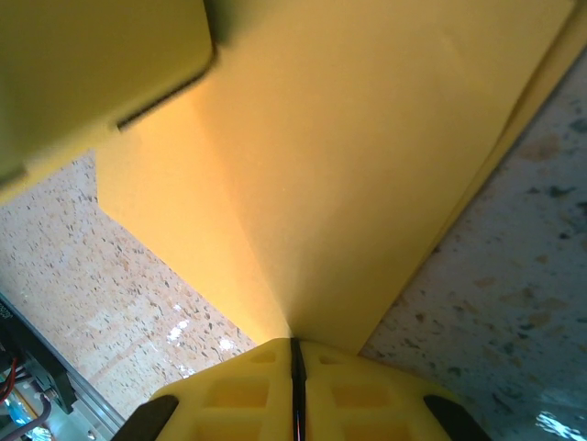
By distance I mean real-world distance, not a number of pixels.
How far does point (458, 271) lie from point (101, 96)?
0.189ft

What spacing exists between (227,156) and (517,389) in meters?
0.070

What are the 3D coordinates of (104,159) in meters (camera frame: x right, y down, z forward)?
(-0.058, -0.020, 0.109)

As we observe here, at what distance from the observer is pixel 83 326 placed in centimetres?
20.4

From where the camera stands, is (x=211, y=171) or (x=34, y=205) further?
(x=34, y=205)

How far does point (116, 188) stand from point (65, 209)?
0.163 feet

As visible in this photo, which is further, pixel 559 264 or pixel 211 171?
pixel 211 171

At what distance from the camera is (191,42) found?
0.182 ft

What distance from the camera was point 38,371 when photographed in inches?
12.13

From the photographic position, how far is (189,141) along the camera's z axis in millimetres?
82

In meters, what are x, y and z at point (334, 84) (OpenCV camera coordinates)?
(0.006, -0.022, 0.056)

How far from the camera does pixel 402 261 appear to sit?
63 mm

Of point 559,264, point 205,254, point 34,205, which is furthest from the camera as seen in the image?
point 34,205

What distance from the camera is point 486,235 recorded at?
5.3 centimetres

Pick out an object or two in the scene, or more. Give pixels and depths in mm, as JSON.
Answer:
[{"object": "paper", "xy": [367, 156], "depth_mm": 58}]

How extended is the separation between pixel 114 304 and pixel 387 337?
0.132 metres

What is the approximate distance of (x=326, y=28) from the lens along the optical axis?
0.053m

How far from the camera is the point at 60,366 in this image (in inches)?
11.43
